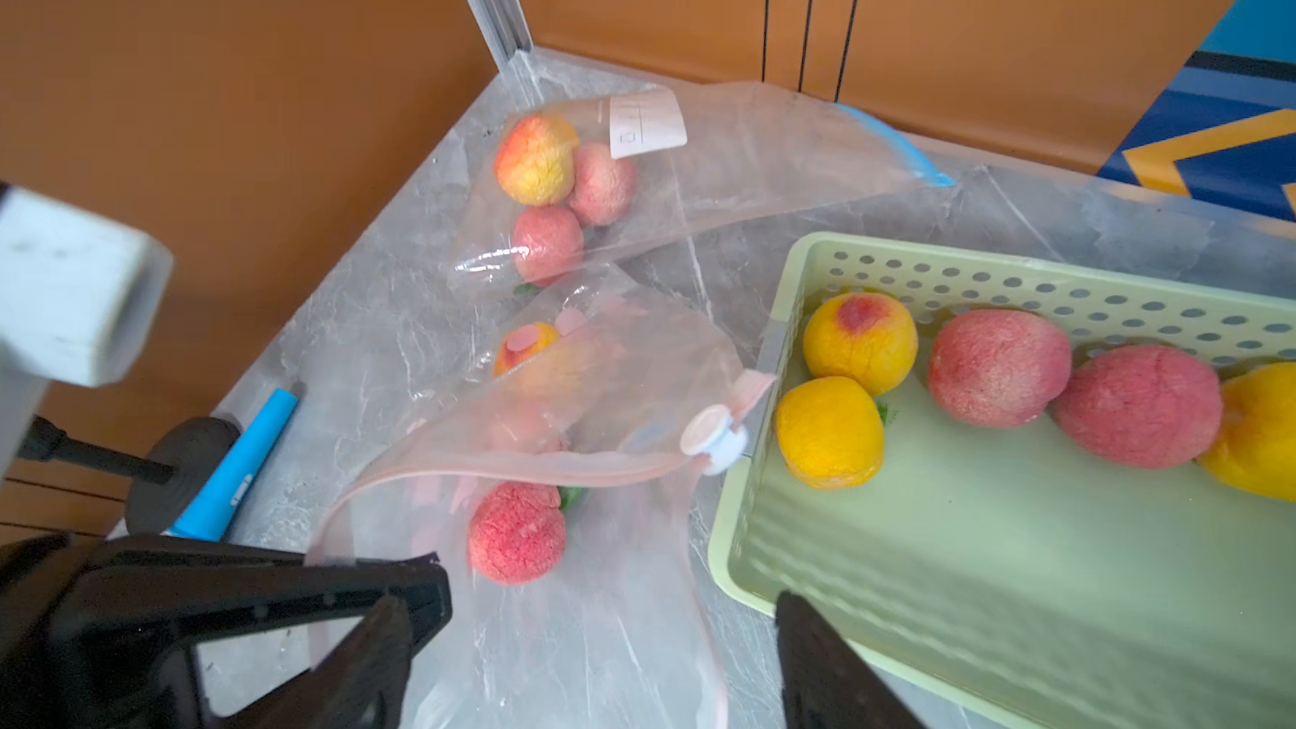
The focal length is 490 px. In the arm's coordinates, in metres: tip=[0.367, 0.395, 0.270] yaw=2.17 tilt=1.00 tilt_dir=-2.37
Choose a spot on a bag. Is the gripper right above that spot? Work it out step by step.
Bag: at (588, 637)
Spot straight below the gripper: (699, 638)
Offset right in the image ~ -0.071 m
Offset up in the image ~ 0.000 m
Image right, in the arm's axes = (cos(yaw), sin(yaw)) = (cos(2.17), sin(2.17)) = (-0.564, 0.826)
Image up, in the arm's axes = (-sin(yaw), cos(yaw)) = (-0.826, -0.564)
Move = offset right * image right + offset up * image up = -0.071 * (-0.564, 0.826) + 0.000 * (-0.826, -0.564) = (0.040, -0.059) m
New position = tip + move = (0.367, 0.395) + (0.040, -0.059) = (0.407, 0.336) m
Length of the move = sqrt(0.040**2 + (-0.059)**2) = 0.071 m
Lined up (within 0.02 m)? 0.071 >= 0.02, so no
